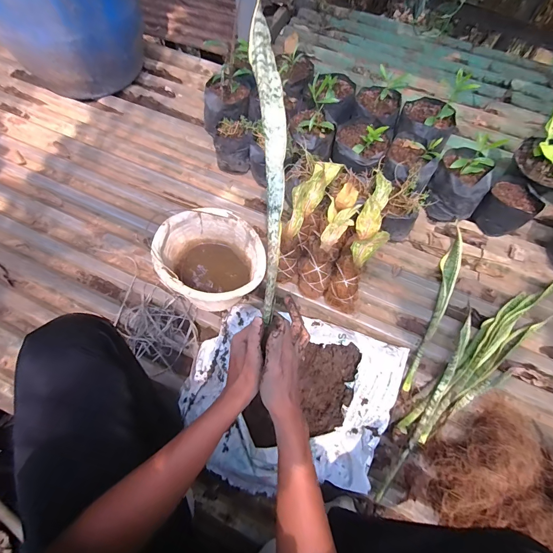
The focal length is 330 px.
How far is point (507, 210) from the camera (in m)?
0.897
